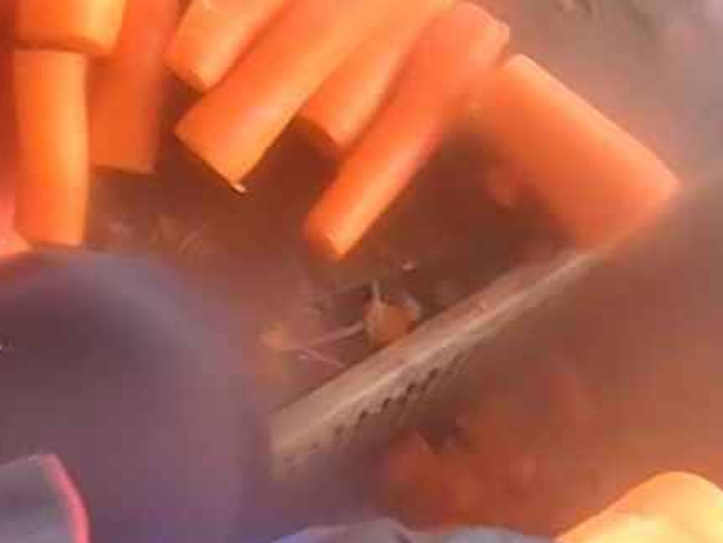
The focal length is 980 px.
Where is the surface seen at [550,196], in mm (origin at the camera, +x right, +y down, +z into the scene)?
(102, -41, 534)

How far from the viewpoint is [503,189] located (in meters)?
0.54

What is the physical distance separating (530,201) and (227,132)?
0.554 ft

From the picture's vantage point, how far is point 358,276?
21.15 inches

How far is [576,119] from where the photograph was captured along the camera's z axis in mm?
520

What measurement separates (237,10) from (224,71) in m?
0.03

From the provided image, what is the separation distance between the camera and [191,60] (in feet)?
1.63

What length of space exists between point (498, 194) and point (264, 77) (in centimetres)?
14.4

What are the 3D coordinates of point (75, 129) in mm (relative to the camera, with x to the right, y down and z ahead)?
(-146, -73, 496)

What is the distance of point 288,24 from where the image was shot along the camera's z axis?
500 mm

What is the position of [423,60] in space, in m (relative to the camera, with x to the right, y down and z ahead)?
(0.033, -0.114, 0.531)

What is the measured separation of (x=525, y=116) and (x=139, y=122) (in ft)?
0.67

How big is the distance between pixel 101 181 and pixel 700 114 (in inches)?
13.61

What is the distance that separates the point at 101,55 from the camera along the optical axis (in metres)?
0.49

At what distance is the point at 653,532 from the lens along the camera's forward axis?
325mm

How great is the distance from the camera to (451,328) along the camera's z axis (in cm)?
52.4

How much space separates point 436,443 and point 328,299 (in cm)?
26.5

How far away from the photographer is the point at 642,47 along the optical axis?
587 millimetres
